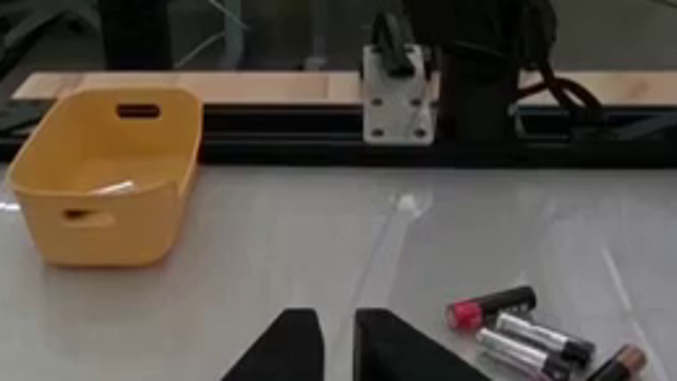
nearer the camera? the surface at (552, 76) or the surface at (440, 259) surface at (440, 259)
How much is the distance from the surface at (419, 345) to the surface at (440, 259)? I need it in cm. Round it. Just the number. 43
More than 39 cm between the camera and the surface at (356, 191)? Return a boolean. true
